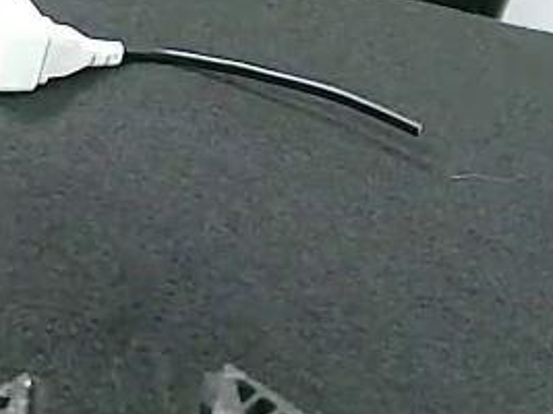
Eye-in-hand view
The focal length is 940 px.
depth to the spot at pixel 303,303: 27.7 centimeters
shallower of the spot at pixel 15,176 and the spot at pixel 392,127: the spot at pixel 15,176
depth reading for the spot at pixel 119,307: 26.3 centimeters
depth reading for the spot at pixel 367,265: 29.3 centimeters
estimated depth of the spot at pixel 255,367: 25.5 centimeters
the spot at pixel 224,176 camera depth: 31.3 centimeters
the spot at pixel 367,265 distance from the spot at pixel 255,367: 5.6 centimeters
